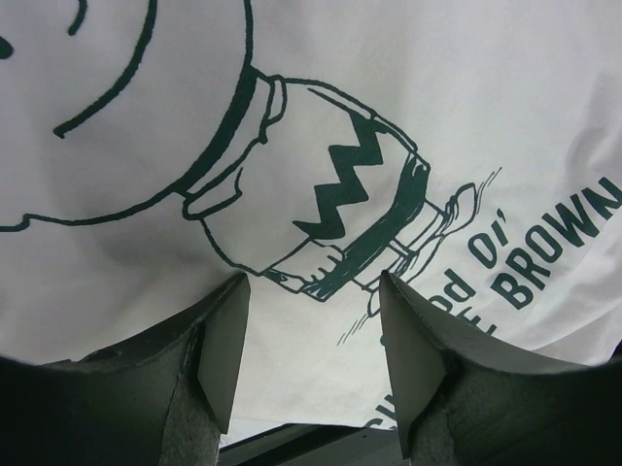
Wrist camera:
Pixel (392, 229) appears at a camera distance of 175 mm.
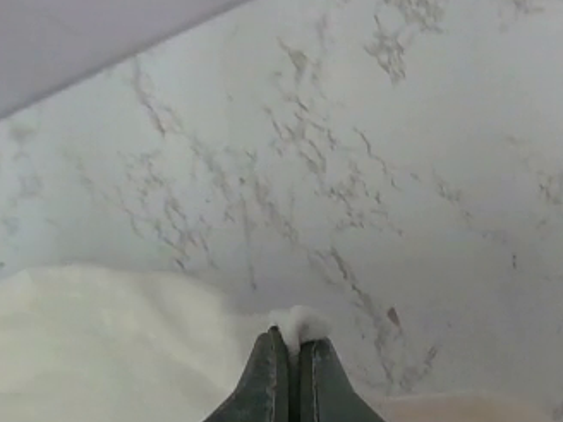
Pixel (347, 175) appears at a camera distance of 529 mm.
